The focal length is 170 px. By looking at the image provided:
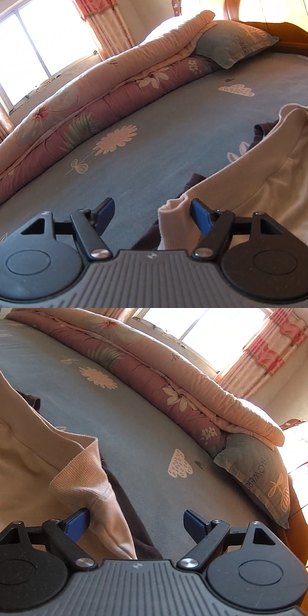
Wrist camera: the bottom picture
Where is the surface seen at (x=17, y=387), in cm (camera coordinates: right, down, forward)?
(-27.8, -16.2, 26.1)

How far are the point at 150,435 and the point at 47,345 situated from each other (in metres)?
0.59

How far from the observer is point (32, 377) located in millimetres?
312

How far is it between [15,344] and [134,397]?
0.51 m

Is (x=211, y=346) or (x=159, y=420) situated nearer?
(x=159, y=420)

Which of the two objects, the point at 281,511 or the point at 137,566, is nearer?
the point at 137,566

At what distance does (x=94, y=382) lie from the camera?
18.97 inches

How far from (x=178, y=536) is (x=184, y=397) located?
552 millimetres

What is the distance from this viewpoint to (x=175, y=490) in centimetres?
35.7

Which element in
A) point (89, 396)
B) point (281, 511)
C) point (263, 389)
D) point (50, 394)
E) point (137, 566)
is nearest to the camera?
point (137, 566)

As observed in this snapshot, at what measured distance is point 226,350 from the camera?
5.788ft

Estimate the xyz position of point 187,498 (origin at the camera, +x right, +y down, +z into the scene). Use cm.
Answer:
(7.2, 7.6, 36.3)

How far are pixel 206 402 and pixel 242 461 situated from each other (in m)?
0.27

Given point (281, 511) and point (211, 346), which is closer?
point (281, 511)

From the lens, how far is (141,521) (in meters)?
0.25

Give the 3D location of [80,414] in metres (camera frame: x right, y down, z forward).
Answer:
(-0.149, -0.101, 0.335)

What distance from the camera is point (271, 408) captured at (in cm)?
170.5

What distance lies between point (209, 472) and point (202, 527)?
0.44 meters

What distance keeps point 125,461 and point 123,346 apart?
0.57 meters

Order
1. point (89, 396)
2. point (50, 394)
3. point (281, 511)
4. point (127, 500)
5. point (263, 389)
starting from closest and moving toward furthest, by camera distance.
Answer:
point (127, 500) → point (50, 394) → point (89, 396) → point (281, 511) → point (263, 389)

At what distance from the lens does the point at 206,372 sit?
76.45 inches

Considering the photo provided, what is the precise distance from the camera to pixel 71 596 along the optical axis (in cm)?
3.6

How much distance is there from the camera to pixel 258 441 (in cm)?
62.0
